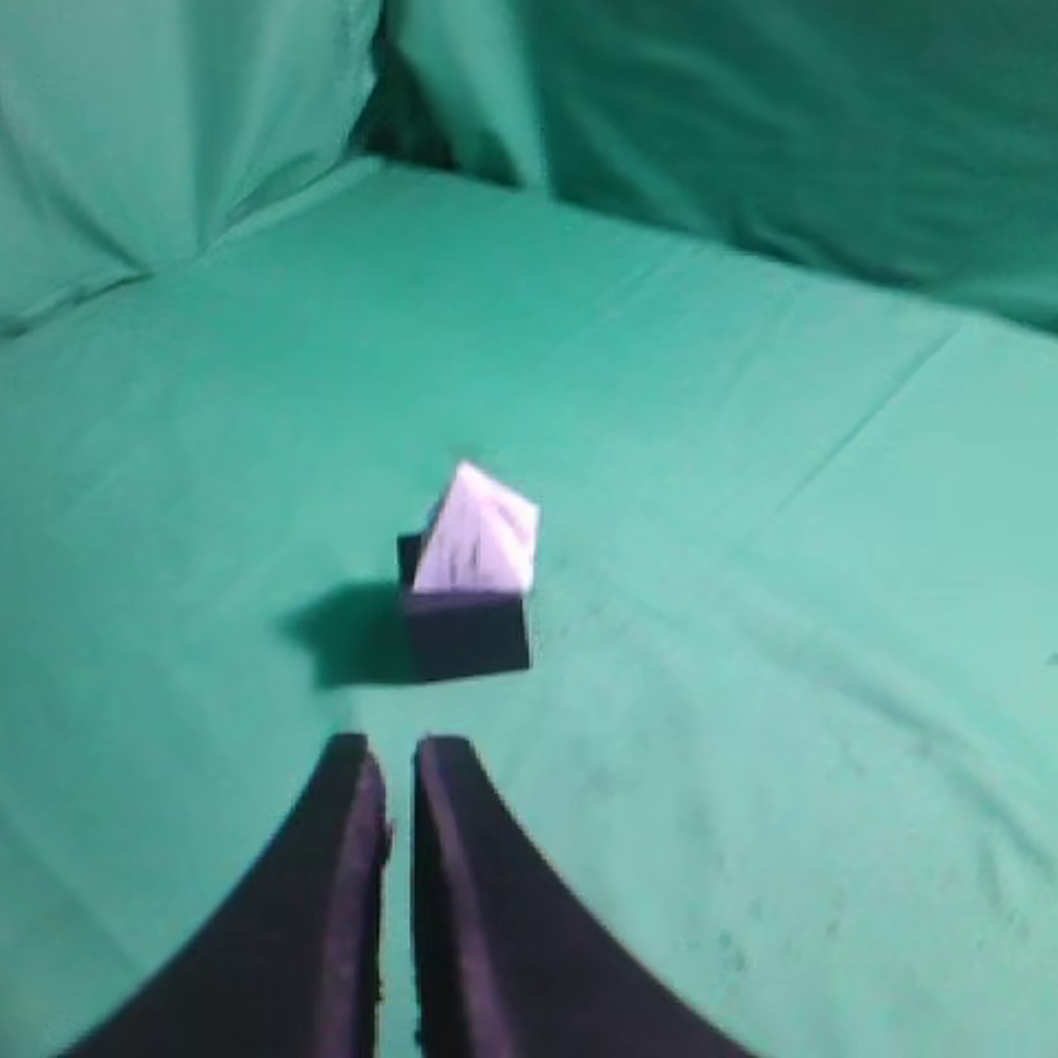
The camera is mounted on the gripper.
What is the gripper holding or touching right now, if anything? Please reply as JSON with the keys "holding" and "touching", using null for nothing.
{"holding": null, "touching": null}
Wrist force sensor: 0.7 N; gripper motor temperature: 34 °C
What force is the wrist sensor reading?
The wrist force sensor is reading 0.7 N.
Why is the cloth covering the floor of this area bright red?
The cloth isn't red; it's green.
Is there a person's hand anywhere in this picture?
No, there isn't.
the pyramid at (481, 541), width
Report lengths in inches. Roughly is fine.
about 2in
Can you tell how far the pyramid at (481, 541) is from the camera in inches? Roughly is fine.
about 21in
